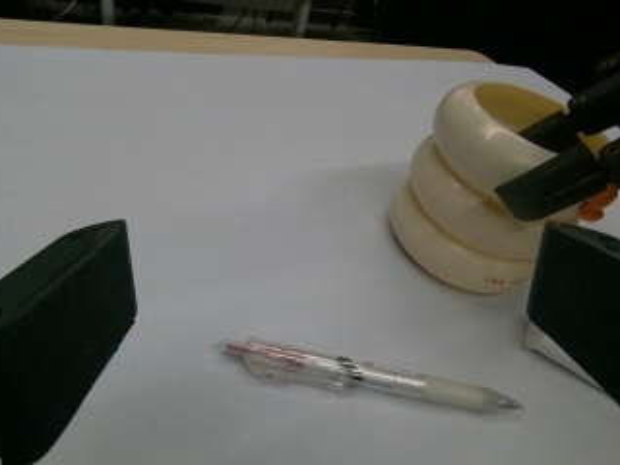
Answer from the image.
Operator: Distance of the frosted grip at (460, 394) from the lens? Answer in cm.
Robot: 20.2 cm
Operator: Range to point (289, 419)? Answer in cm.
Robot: 18.0 cm
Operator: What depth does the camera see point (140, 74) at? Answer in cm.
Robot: 34.8 cm
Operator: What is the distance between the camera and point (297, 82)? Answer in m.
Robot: 0.411 m
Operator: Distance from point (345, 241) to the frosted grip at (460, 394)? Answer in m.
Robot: 0.110 m
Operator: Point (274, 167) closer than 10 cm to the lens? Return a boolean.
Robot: False
